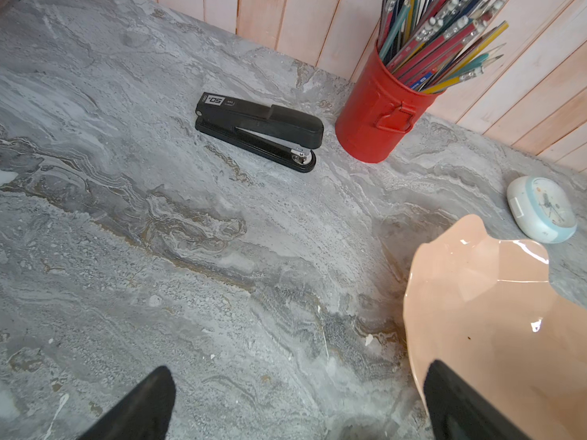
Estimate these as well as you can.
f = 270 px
Along the viewing direction, how far away is point (x=155, y=47), in mm? Digits only.
Answer:
363
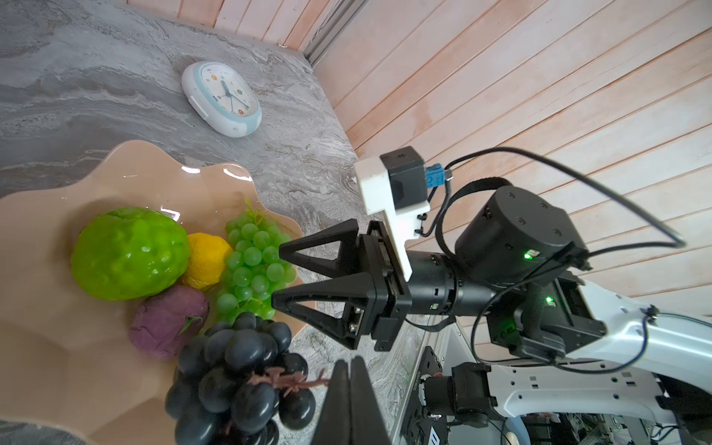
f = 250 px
Along the viewing direction, how far away is point (x=337, y=102), in mm? Digits only.
Answer:
723
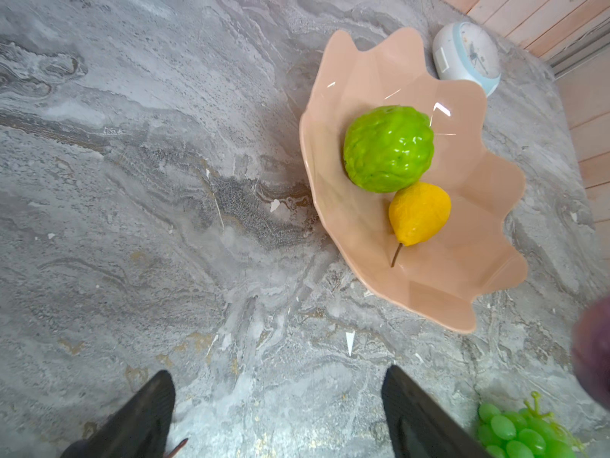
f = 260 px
Along the viewing direction, how far away is point (x=568, y=216), in mm? Digits only.
Answer:
482
